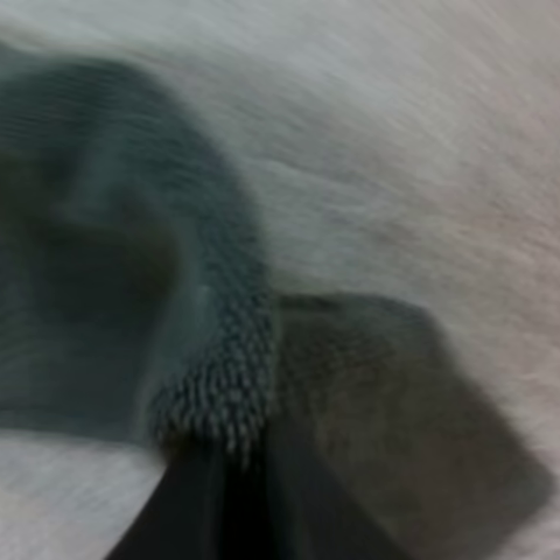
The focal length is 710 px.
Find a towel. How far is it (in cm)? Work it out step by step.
Pixel: (57, 257)
Edges: (44, 431), (57, 54)
Apparent size = √((57 - 44)² + (431 - 54)²) = 377 px
Physical size ≈ 14.2 cm
Depth = focal length × physical size / apparent size = 710 × 14.2 / 377 = 26.7 cm
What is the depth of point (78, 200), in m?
0.26
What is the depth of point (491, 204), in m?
0.24
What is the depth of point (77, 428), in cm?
27.0
